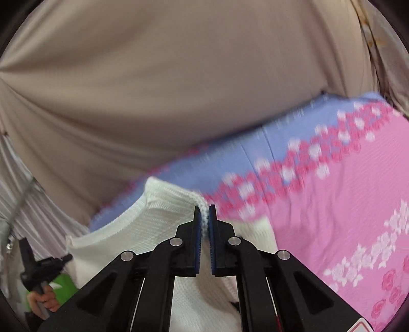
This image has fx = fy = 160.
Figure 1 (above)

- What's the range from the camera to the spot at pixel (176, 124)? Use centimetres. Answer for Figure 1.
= 45.6
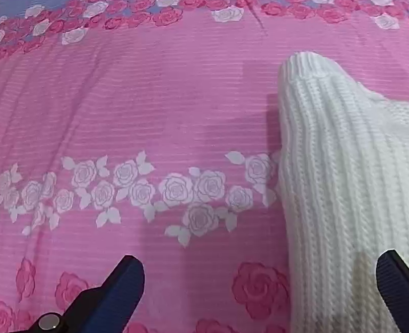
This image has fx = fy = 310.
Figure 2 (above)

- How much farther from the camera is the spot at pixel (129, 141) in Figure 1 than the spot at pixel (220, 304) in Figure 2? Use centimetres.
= 33.8
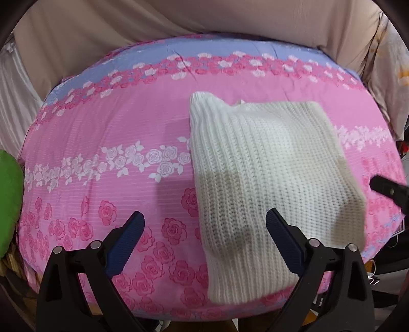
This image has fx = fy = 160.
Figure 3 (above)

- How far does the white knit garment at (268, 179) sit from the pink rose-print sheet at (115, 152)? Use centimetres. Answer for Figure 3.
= 24.5
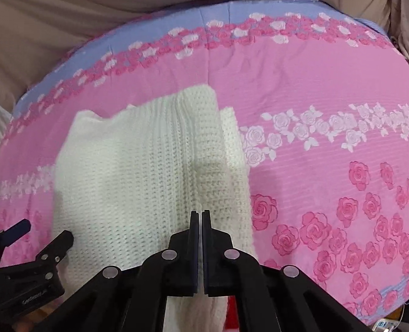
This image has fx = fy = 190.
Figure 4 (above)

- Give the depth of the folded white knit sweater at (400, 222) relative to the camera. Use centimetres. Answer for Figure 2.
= 13.0
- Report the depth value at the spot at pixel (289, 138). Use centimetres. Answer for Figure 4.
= 21.5
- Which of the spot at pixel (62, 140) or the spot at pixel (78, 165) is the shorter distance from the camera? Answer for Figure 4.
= spot at pixel (78, 165)
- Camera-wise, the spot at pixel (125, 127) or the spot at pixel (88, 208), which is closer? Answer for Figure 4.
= spot at pixel (88, 208)
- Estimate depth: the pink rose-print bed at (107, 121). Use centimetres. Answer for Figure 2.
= 27.7
